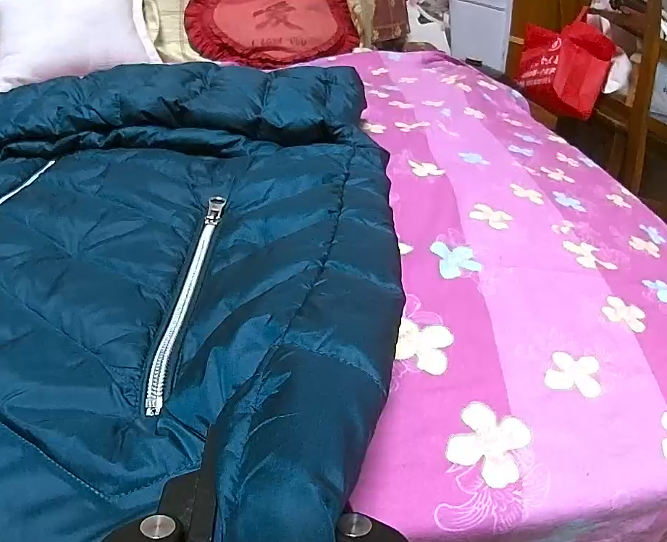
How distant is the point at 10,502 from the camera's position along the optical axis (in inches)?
3.69

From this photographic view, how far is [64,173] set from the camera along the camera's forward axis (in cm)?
30.9

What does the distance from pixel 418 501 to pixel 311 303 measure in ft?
0.271

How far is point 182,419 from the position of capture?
0.445ft

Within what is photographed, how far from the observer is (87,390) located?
0.457 ft

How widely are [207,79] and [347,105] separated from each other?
5.77 inches

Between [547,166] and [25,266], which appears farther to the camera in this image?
[547,166]

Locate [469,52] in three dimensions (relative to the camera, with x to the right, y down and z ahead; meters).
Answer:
(0.473, -0.714, 1.302)

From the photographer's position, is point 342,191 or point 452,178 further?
point 452,178

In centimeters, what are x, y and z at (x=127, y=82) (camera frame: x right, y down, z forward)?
(-19.5, -19.6, 38.8)

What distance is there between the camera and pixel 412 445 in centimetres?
16.6

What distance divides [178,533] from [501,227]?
32.6 cm

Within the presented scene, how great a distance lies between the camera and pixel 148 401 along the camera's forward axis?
0.468 ft

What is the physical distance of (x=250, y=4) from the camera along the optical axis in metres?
1.051

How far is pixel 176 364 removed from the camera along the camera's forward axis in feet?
0.520

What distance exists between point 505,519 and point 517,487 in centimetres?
1.5

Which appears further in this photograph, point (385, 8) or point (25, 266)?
point (385, 8)

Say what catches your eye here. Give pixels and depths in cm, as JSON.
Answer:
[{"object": "teal puffer jacket", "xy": [38, 304], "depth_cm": 17.5}, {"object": "pink floral bedspread", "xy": [566, 319], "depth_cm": 25.1}]
